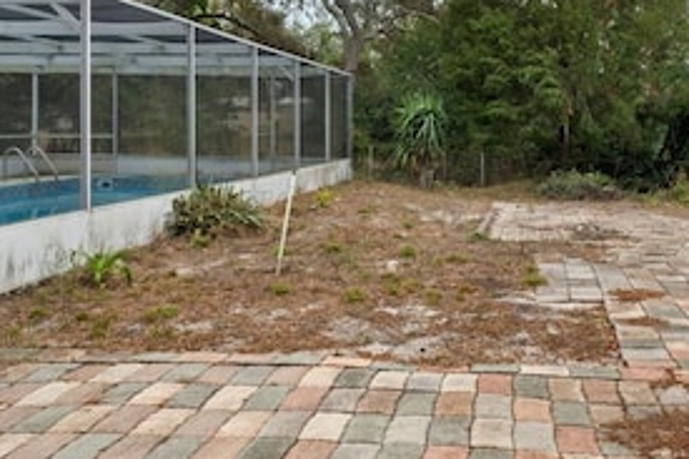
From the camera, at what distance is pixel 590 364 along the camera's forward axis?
128 inches

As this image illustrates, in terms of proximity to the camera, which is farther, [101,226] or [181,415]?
[101,226]

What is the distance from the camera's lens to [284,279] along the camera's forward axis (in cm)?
532

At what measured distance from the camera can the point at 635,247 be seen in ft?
20.4

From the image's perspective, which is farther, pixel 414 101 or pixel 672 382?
pixel 414 101

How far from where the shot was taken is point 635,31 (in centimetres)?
934

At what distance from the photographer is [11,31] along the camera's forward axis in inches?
293

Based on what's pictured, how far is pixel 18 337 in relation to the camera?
417cm

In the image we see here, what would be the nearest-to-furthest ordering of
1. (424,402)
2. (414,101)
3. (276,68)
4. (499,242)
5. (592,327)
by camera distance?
(424,402)
(592,327)
(499,242)
(276,68)
(414,101)

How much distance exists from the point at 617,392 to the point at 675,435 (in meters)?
0.44

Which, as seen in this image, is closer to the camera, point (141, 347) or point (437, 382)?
point (437, 382)

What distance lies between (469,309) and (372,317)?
2.03 feet

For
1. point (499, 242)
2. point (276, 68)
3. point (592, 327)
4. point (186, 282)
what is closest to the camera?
point (592, 327)

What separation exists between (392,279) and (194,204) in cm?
293

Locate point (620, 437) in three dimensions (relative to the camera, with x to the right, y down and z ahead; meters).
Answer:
(1.05, 0.79, 2.49)

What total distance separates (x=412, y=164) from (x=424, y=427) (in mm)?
11154

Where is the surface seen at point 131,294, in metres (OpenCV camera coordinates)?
(-1.33, 0.40, 5.04)

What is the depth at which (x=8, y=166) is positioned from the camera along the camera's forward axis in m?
6.70

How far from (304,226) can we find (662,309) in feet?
14.9

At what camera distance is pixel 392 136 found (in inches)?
570

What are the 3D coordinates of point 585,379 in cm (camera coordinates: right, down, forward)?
(112, 70, 307)

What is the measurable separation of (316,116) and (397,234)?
5087 mm

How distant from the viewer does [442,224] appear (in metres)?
8.08
